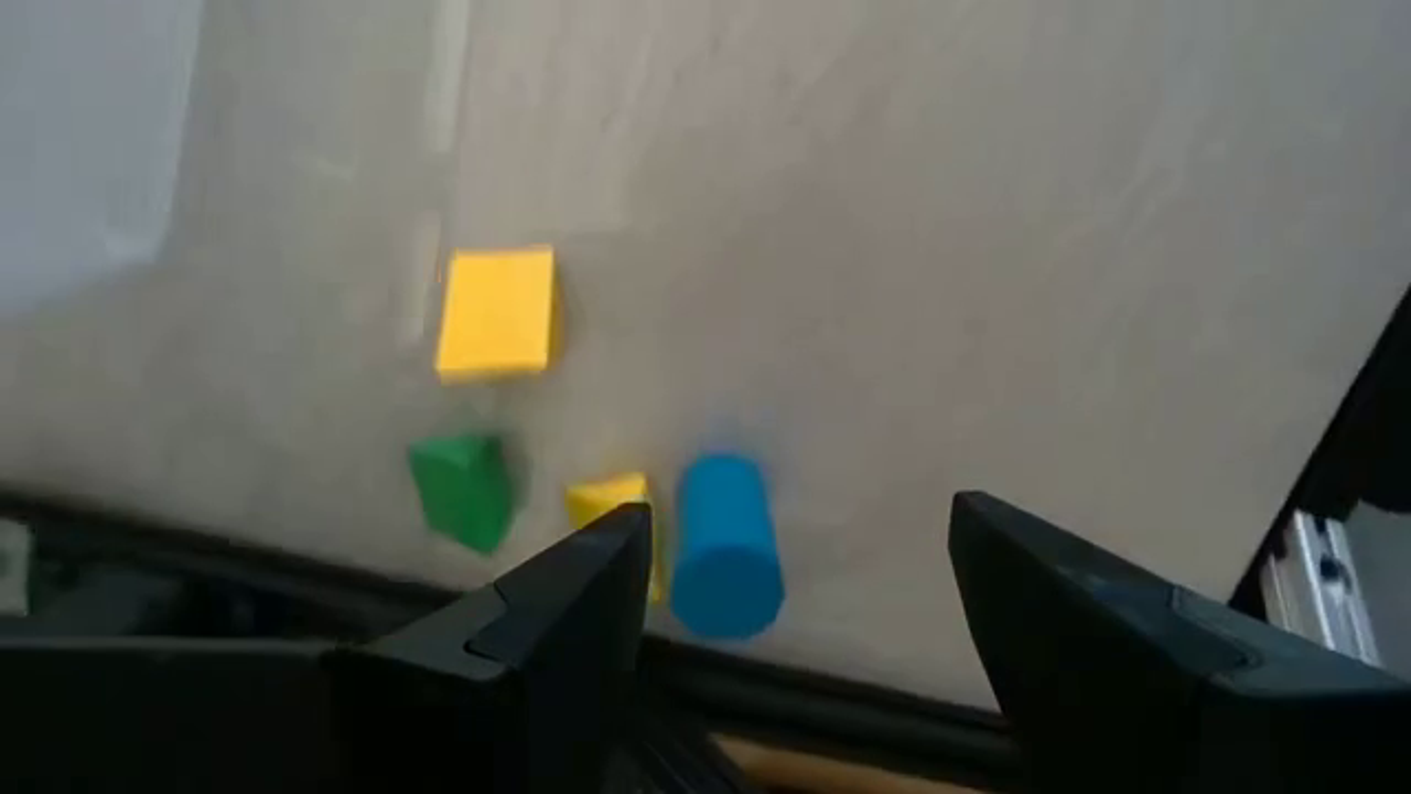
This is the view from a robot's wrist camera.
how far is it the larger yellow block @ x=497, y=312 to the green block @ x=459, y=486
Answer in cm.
5.6 centimetres.
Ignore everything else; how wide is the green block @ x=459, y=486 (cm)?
2.9 centimetres.
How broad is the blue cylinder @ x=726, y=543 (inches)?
1.0 inches.
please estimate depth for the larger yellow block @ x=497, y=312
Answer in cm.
19.9 centimetres.
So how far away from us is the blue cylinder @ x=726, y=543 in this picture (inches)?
7.1 inches.
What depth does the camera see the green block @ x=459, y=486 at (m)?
0.217 metres.
